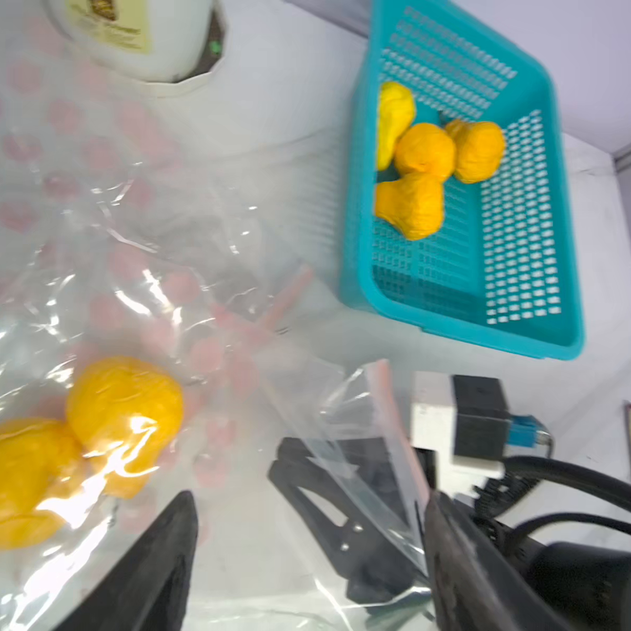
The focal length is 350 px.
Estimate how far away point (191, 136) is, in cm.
34.6
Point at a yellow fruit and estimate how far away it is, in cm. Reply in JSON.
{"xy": [123, 404], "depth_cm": 23.0}
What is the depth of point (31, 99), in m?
0.298
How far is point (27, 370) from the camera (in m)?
0.257
